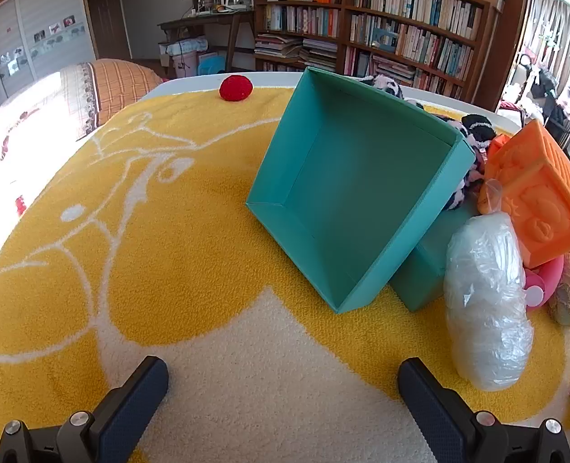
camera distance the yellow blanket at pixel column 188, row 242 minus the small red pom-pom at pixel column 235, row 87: -15.8 cm
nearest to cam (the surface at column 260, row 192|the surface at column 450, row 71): the surface at column 260, row 192
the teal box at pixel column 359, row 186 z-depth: 13.3 cm
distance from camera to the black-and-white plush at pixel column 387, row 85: 14.4 cm
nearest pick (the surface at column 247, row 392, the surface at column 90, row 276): the surface at column 247, row 392
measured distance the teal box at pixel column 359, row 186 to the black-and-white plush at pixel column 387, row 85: 7.3 cm
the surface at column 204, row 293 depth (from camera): 13.1 cm
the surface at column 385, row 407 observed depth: 9.2 cm
